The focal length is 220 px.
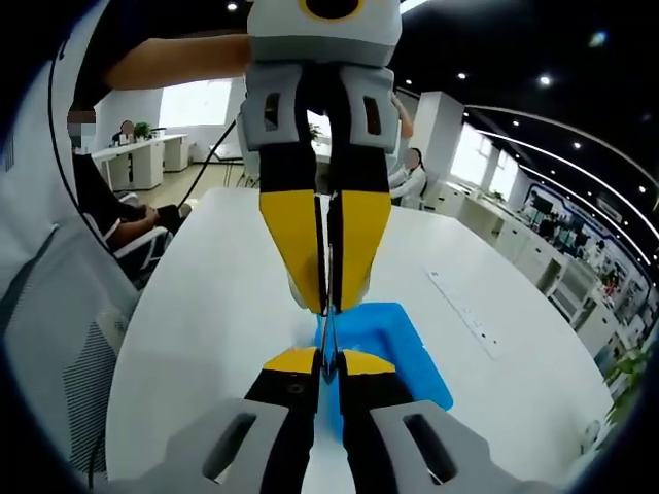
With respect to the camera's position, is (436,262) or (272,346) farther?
(436,262)

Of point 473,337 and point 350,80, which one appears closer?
point 350,80

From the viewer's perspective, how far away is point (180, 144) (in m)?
2.933

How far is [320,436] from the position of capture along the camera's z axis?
160mm

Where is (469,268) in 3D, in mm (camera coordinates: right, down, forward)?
(419, 51, 571)

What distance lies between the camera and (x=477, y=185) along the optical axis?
14.782 ft

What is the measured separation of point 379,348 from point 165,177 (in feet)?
14.076

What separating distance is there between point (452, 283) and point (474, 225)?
2.947 meters

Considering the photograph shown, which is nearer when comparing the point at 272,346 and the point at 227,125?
the point at 272,346

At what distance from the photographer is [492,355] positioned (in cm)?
28.4

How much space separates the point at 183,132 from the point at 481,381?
206.30 inches

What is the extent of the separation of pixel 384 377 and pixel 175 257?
406mm

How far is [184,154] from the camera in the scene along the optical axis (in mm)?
3234

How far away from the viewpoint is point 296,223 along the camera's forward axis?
0.252 ft

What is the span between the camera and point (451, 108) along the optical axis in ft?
10.529

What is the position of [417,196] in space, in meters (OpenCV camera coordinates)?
(0.939, -0.610, 2.208)

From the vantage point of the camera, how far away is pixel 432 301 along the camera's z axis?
1.300 ft

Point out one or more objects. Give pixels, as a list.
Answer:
- tweezers (327, 345)
